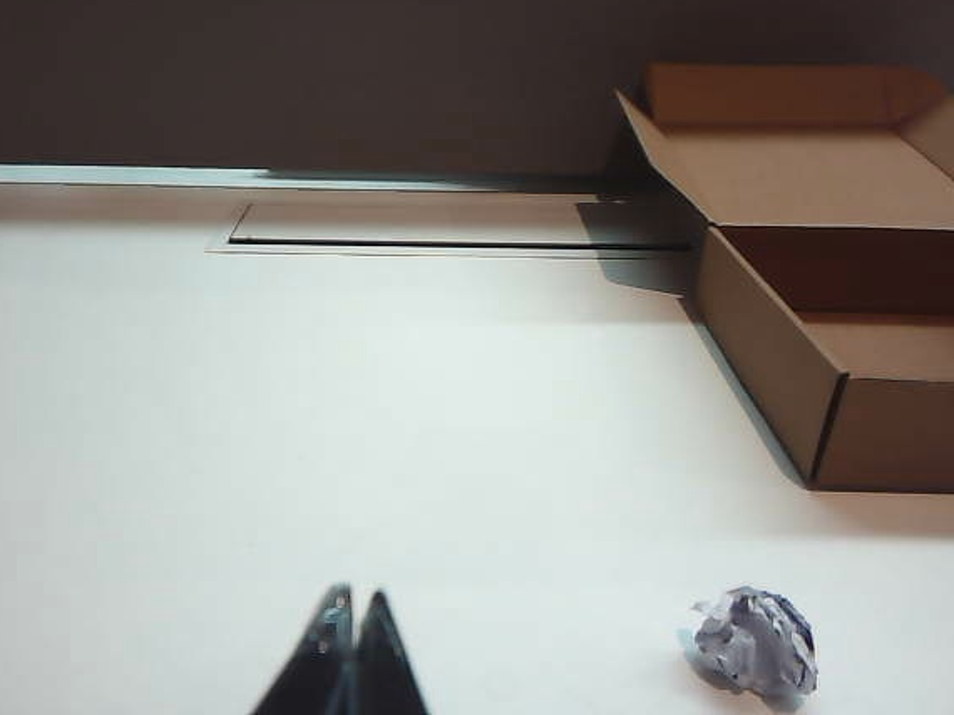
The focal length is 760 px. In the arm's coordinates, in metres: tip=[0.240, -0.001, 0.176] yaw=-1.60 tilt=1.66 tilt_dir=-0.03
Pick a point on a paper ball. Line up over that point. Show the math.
Paper ball: at (748, 640)
Going straight down, the gripper lands: below the image
Offset right in the image ≈ 0.117 m
Offset up in the image ≈ 0.121 m
Image right, in the arm's axes = (cos(yaw), sin(yaw)) = (cos(-1.60), sin(-1.60)) = (-0.029, -1.000)
Image up, in the arm's axes = (-sin(yaw), cos(yaw)) = (1.000, -0.029)
Move = offset right × image right + offset up × image up = 0.117 × (-0.029, -1.000) + 0.121 × (1.000, -0.029) = (0.118, -0.121) m
Target = tip + move = (0.240, -0.001) + (0.118, -0.121) = (0.358, -0.122) m
Length of the move = √(0.118² + (-0.121)²) = 0.169 m
Lined up already (within 0.02 m)? 0.169 ≥ 0.02, so no
